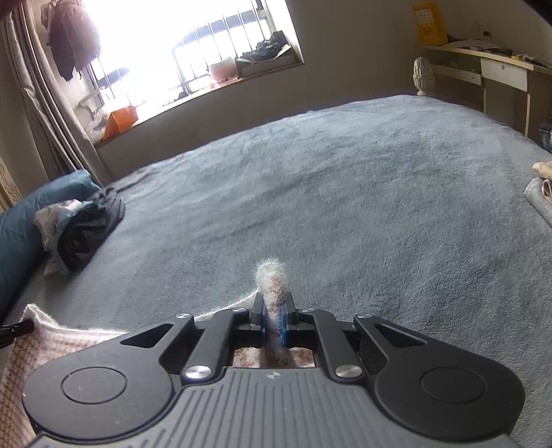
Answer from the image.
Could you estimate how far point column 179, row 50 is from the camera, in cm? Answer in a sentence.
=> The camera is 157.0 cm from point column 179, row 50.
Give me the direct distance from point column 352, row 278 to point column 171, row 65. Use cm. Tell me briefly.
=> Somewhere around 220.2 cm.
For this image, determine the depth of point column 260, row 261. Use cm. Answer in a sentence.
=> The camera is 30.4 cm from point column 260, row 261.
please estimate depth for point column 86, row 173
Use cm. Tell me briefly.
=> 79.6 cm from the camera.
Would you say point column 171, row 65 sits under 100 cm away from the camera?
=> No
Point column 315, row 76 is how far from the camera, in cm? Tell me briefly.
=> Somewhere near 119.6 cm.
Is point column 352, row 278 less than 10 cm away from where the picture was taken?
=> No
